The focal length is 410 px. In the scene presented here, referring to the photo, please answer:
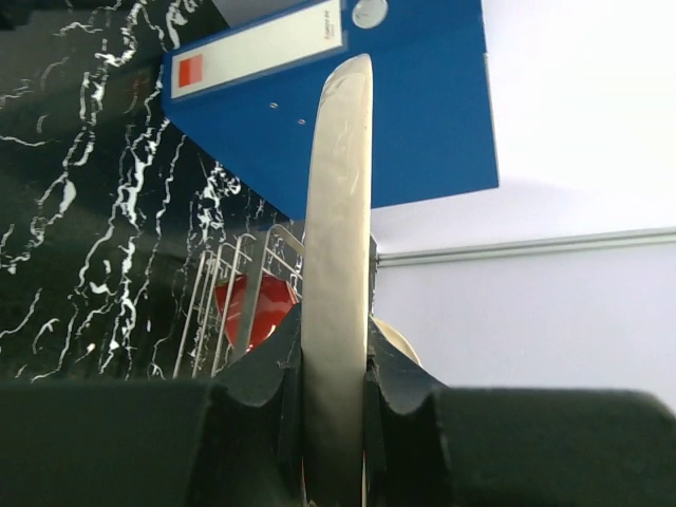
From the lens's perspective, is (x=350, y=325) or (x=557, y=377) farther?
(x=557, y=377)

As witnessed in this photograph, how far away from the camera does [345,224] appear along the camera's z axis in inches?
3.84

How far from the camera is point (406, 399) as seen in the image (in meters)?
0.064

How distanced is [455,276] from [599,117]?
1.683 ft

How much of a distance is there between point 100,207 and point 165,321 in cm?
12.3

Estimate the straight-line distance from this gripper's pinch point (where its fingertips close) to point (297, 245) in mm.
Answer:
297

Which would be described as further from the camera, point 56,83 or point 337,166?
point 56,83

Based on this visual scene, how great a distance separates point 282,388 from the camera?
0.074 m

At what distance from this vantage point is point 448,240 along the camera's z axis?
3.444 feet

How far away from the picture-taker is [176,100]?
1.355 ft

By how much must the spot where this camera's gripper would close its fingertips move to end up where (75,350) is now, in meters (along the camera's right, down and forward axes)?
(-0.203, 0.053, 0.167)

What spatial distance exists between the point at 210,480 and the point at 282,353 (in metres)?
0.055

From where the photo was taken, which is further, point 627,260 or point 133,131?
point 627,260

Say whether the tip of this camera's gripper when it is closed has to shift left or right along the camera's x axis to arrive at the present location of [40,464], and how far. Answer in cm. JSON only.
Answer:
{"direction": "left", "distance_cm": 2.0}

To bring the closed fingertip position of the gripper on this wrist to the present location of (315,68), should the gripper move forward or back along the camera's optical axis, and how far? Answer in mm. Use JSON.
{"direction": "forward", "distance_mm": 209}

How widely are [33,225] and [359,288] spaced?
305 mm

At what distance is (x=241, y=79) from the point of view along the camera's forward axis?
0.384 meters

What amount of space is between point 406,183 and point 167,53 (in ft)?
1.017

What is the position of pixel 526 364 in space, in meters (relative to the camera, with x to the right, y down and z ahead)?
(0.418, 0.240, 0.915)

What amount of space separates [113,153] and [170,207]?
0.077m

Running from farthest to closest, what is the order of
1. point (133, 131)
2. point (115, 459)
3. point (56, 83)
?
point (133, 131)
point (56, 83)
point (115, 459)

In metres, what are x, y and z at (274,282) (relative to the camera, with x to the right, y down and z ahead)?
(-0.064, 0.025, 0.405)

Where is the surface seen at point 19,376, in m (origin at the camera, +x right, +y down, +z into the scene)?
(-0.219, 0.082, 0.279)

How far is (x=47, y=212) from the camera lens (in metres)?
0.305

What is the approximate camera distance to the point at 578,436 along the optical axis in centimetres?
3.2

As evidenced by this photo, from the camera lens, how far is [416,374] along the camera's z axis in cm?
8.3

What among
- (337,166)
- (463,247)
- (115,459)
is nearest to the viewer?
(115,459)
